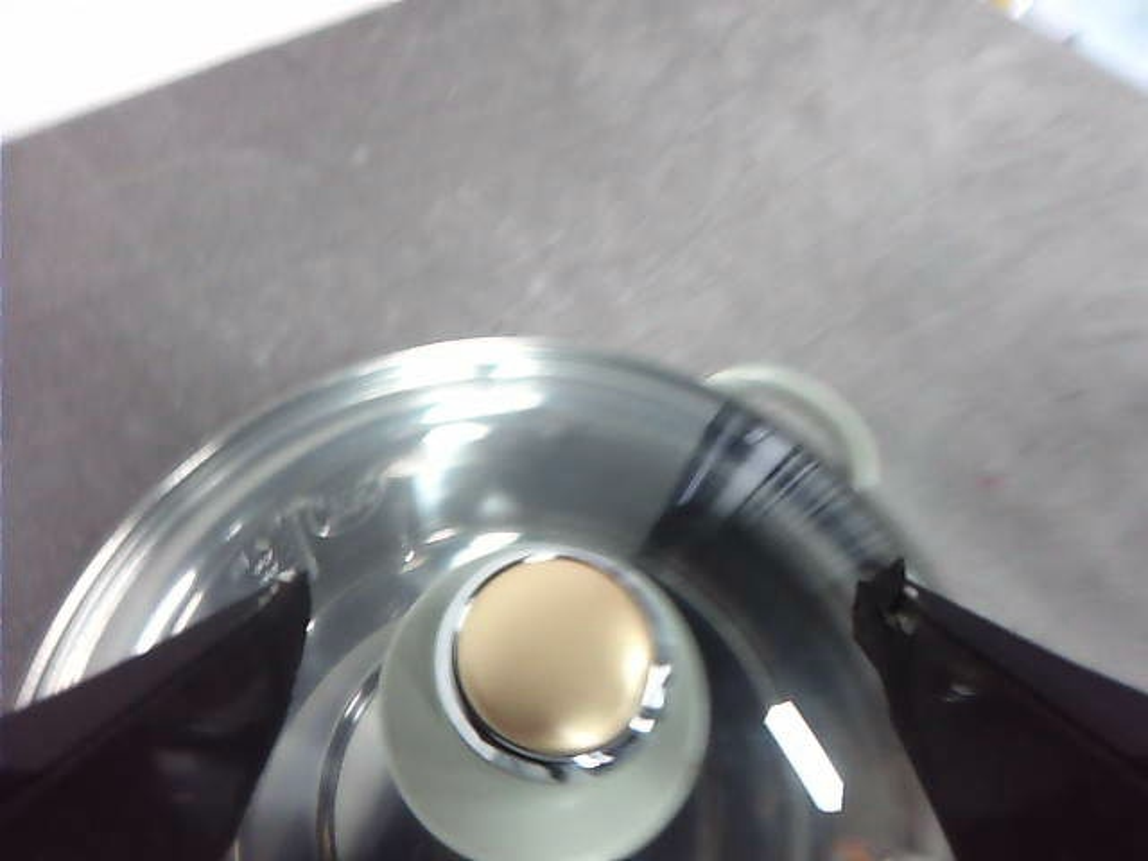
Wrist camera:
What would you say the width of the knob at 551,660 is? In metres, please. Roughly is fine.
0.04 metres
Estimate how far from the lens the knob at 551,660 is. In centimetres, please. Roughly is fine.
16 centimetres
